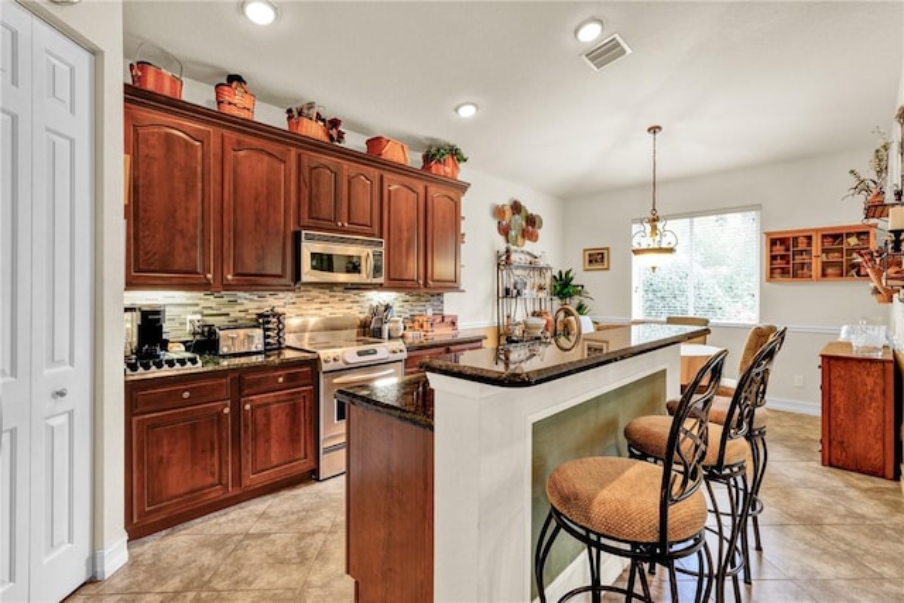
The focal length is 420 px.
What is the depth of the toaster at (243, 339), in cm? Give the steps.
Edges: (217, 342), (264, 339)
True size ≈ 31.8 cm
Apparent size = √((264 - 217)² + (342 - 339)²) = 47 px
Depth = focal length · true size / apparent size = 420 · 31.8 / 47 = 284.2 cm
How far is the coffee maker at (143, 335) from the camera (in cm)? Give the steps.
Edges: (145, 305), (145, 359)
True size ≈ 33.1 cm
Apparent size = 359 - 305 = 54 px
Depth = focal length · true size / apparent size = 420 · 33.1 / 54 = 257.4 cm
